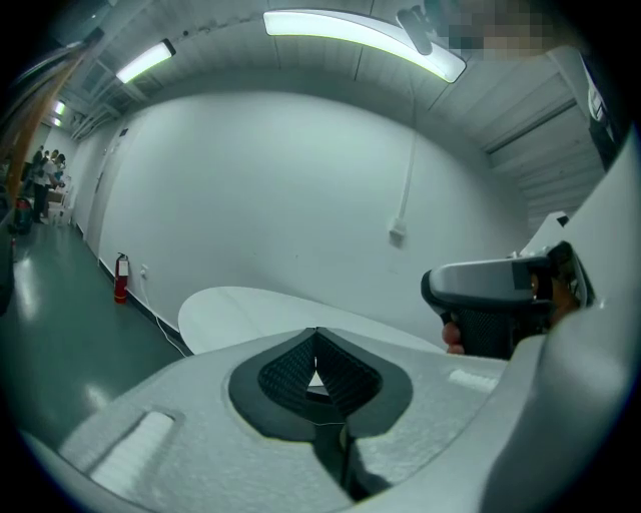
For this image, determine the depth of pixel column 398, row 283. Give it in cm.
It's roughly 89.5 centimetres from the lens.
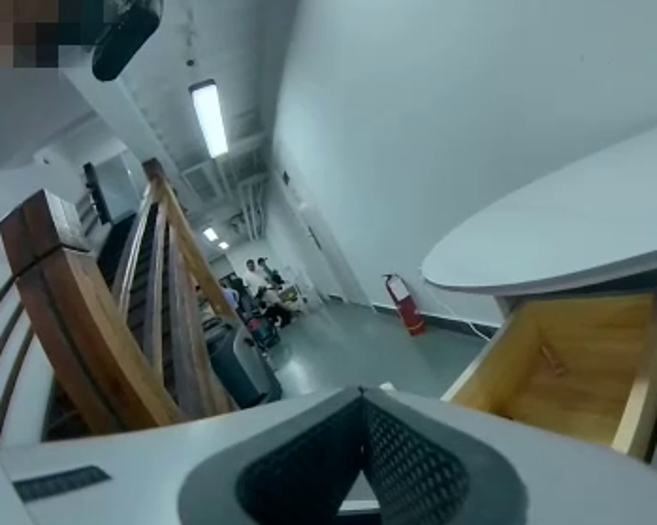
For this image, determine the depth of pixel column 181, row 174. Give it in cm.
It's roughly 328.4 centimetres from the lens.
